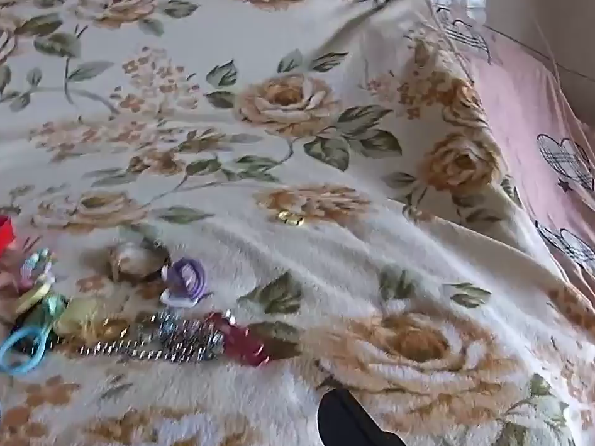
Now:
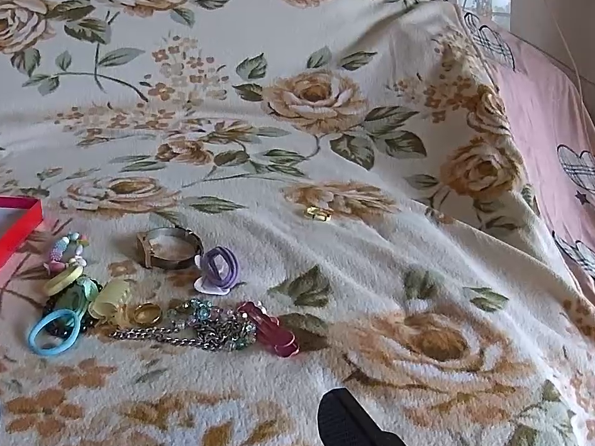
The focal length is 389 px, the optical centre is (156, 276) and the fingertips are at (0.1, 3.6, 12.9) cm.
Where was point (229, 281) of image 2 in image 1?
[196, 292]
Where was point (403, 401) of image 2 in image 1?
[380, 407]
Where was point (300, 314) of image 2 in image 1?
[270, 322]
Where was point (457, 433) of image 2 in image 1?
[440, 436]
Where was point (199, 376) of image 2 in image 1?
[165, 390]
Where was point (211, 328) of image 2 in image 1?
[178, 341]
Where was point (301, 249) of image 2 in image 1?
[272, 255]
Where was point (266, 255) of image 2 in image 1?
[237, 263]
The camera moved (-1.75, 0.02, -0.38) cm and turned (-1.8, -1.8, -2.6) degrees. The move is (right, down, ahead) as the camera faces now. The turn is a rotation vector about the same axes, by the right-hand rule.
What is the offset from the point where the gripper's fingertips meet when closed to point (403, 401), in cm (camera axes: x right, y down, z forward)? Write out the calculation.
Same point in image 1: (380, 407)
Lens distortion: too large to triangulate
Depth by eye: about 20.4 cm
Right of the camera: about 16.0 cm
Down from the camera: about 8.1 cm
From the fingertips = (right, down, depth) - fingertips = (16.0, 8.1, 20.4) - (0.1, 3.6, 12.9) = (15.9, 4.5, 7.5) cm
Is that point where the fingertips would close? no
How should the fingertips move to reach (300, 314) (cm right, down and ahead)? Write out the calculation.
Same point in image 1: (270, 322)
Lens distortion: too large to triangulate
Depth by eye: about 28.6 cm
Right of the camera: about 11.2 cm
Down from the camera: about 3.0 cm
From the fingertips = (right, down, depth) - fingertips = (11.2, 3.0, 28.6) - (0.1, 3.6, 12.9) = (11.1, -0.6, 15.7) cm
Is that point where the fingertips would close? no
